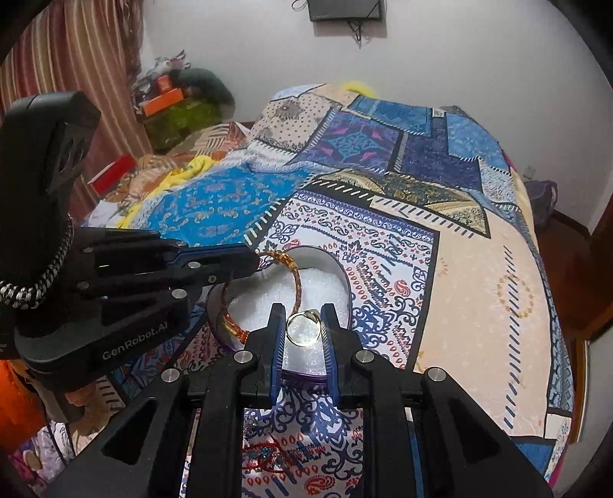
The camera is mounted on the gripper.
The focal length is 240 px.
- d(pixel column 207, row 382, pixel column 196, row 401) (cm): 0.8
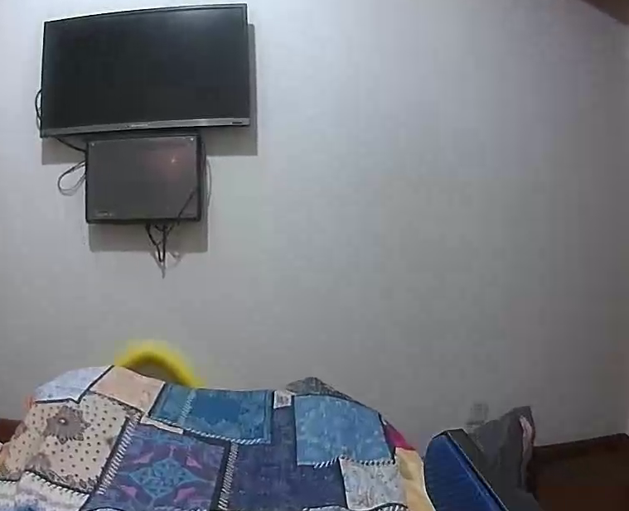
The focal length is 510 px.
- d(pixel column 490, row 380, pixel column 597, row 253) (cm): 68.1
